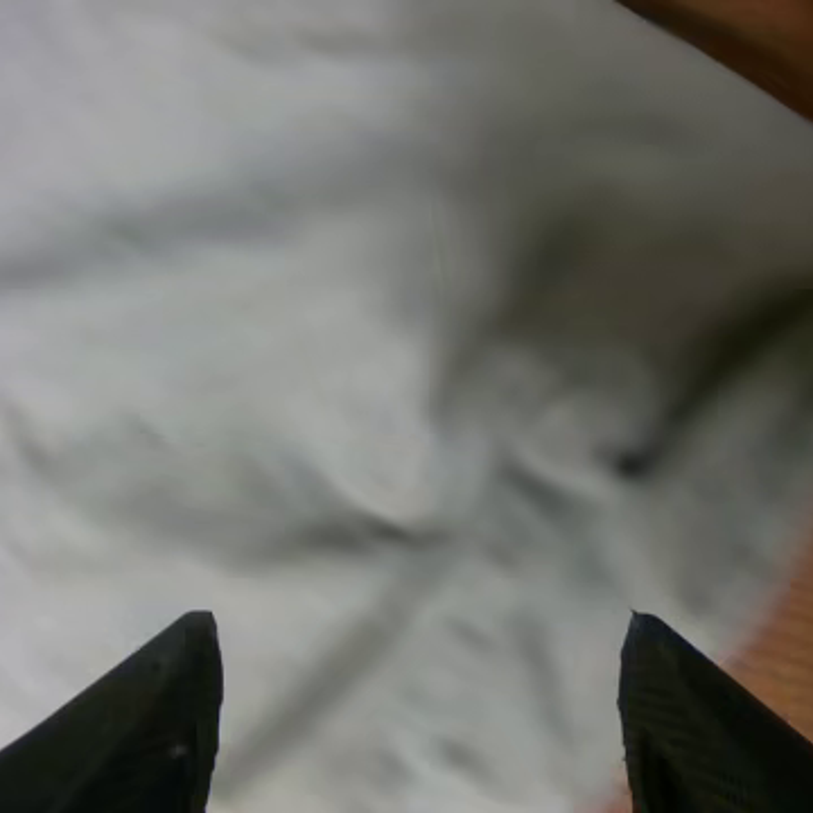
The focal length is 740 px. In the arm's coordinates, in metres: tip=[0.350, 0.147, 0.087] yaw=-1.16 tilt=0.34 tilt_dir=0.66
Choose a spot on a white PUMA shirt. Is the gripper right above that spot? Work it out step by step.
White PUMA shirt: pixel (335, 315)
Where the gripper would land: (456, 500)
Gap right in the picture ≈ -0.032 m
Gap up in the picture ≈ 0.049 m
Picture right, in the arm's axes = (cos(yaw), sin(yaw)) = (cos(-1.16), sin(-1.16)) = (0.399, -0.917)
Picture up, in the arm's axes = (-sin(yaw), cos(yaw)) = (0.917, 0.399)
Move = gap right * picture right + gap up * picture up = -0.032 * (0.399, -0.917) + 0.049 * (0.917, 0.399) = (0.032, 0.049) m
New position = tip + move = (0.350, 0.147) + (0.032, 0.049) = (0.382, 0.196) m
Length of the move = sqrt(0.032^2 + 0.049^2) = 0.059 m
Lined up (within 0.02 m)? 0.059 >= 0.02, so no
